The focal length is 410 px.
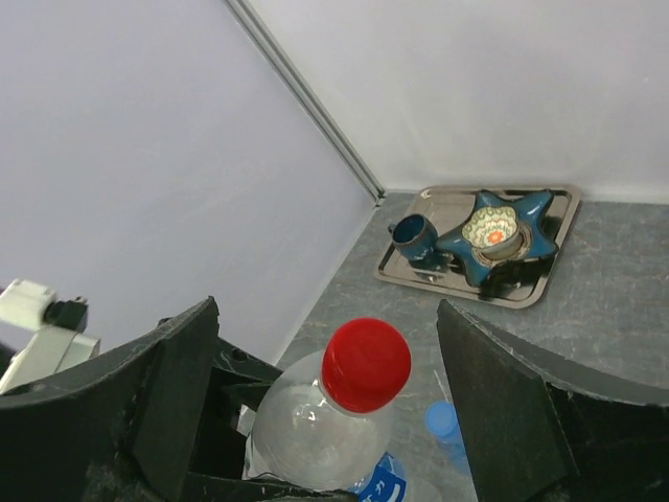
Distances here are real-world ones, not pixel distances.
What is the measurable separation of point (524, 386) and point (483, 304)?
2.088 feet

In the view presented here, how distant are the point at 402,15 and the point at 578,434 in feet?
2.293

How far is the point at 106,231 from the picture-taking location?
708mm

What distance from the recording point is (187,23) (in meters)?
0.747

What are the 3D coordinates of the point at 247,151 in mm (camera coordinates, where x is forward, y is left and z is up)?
(855, 179, 211)

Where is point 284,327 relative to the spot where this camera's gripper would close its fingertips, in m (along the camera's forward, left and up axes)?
(0.813, 0.110, -0.158)

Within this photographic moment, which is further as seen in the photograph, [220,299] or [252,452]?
[220,299]

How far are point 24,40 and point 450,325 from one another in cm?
76.7

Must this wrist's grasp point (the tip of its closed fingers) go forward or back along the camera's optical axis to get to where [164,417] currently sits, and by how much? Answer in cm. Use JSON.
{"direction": "back", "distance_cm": 4.9}

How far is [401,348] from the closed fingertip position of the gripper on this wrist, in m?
0.031

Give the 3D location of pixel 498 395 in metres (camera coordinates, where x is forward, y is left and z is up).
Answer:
(0.095, -0.039, -0.034)

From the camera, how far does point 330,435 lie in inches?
7.70

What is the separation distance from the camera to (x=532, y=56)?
0.571 m

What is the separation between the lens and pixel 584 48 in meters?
0.524

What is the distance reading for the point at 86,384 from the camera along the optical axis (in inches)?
2.98

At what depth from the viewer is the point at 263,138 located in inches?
34.50

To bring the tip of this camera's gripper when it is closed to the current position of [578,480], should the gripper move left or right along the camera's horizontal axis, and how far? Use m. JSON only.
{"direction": "right", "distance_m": 0.043}

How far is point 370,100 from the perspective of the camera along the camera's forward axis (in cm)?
83.4

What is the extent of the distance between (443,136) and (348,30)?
264 millimetres

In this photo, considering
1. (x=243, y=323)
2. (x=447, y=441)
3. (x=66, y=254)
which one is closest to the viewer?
(x=447, y=441)

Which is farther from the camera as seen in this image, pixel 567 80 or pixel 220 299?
pixel 220 299

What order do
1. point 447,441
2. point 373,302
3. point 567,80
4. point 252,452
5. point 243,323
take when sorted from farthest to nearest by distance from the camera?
point 243,323
point 373,302
point 567,80
point 447,441
point 252,452

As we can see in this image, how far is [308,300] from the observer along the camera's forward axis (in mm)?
956

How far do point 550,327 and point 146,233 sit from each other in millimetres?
694

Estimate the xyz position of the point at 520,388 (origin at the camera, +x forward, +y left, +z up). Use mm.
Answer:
(84, -39, -28)

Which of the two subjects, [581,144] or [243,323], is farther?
[243,323]

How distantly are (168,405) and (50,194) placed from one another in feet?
2.288
